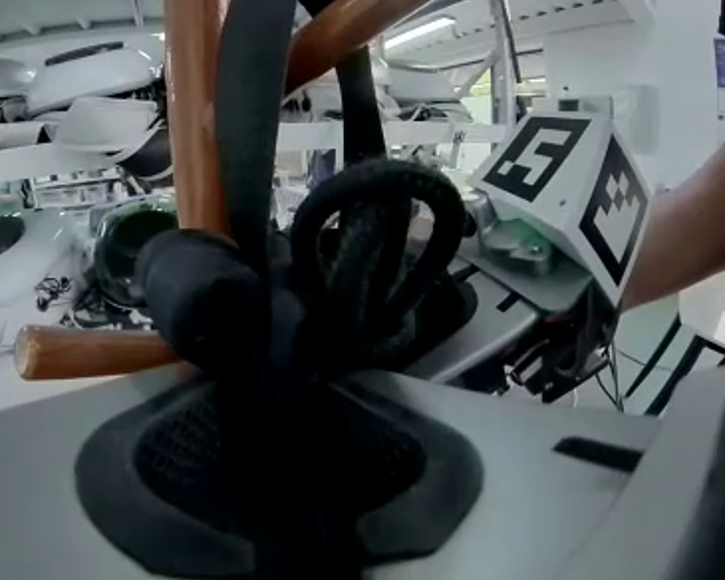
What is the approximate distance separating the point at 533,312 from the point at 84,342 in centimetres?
20.9

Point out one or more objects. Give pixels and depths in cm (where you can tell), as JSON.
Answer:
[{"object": "upward-slanting peg", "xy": [366, 10], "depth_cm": 7.4}, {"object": "narrower band", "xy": [249, 82]}, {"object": "rolled black strap", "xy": [215, 298], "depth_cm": 8.2}]

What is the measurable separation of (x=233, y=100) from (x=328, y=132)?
0.474 metres

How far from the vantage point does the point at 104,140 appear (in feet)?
0.851

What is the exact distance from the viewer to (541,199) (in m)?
0.151

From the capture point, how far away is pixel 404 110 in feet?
2.541

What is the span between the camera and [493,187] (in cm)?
18.1

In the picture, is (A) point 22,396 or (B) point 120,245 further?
(B) point 120,245

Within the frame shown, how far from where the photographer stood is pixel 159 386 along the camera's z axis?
0.080 meters

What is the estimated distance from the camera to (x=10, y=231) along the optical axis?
0.382 metres

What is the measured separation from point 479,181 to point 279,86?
0.505 ft

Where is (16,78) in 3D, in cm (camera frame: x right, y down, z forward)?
(-75.0, -43.3, 26.5)

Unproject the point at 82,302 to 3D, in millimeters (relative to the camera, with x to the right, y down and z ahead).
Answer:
(-702, 78, 574)

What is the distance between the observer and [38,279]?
0.427m

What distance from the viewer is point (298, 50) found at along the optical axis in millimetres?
81

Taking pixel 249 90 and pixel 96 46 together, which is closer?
pixel 249 90

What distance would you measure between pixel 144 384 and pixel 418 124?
695 mm

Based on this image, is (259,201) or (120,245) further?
(120,245)
